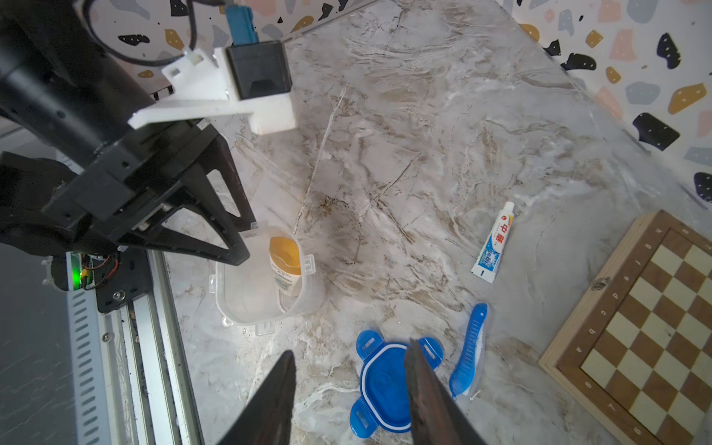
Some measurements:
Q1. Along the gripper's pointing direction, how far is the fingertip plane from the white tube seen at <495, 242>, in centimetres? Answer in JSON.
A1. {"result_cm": 22.3}

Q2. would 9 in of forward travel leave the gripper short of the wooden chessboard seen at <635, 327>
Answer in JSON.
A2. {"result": false}

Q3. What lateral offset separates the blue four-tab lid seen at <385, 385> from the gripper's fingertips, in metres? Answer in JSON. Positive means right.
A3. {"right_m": 0.039}

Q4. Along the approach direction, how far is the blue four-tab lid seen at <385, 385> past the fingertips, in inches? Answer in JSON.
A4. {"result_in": 4.8}

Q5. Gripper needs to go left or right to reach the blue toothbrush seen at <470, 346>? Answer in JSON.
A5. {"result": "right"}

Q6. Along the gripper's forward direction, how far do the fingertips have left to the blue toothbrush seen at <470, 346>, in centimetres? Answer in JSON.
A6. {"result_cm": 14.0}

